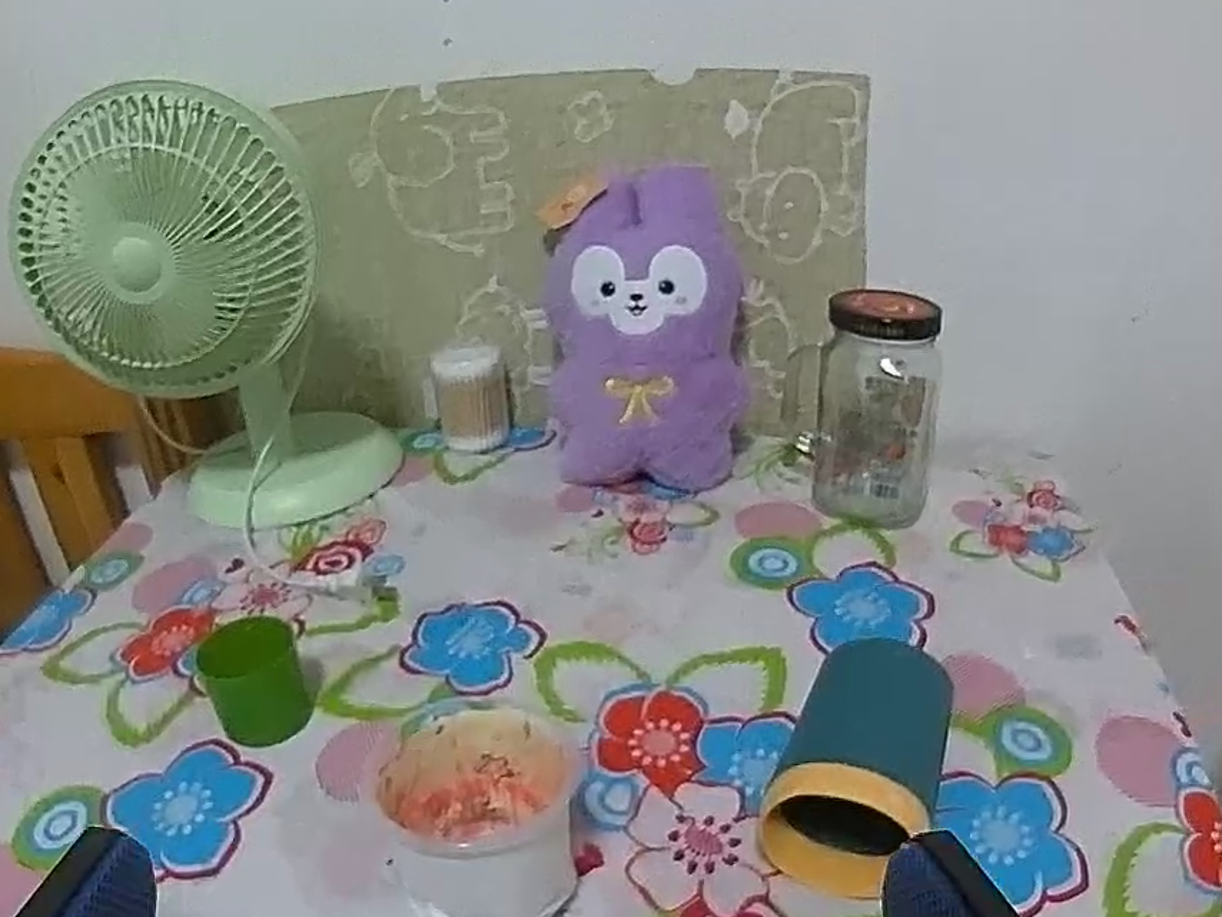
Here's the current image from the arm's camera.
(1) If the photo were flipped upside down, which of the green cup at 249,670 or the green fan would end up nearer the bottom edge?
Solution: The green fan
(2) In a frame centered on the green fan with image x pointing right, is the x coordinate of the frosted plastic cup at 480,786 positive or negative?
Solution: Positive
(3) From the camera's view, does putting your hand on the left side of the frosted plastic cup at 480,786 and pushing move the frosted plastic cup at 480,786 toward the green fan?
Solution: No
(4) Would the green cup at 249,670 appear on the left or right if this photo were shown unmirrored?
Solution: Left
(5) To slide the green cup at 249,670 away from the centre of the photo, which side of it should I push, left or right?
Solution: Right
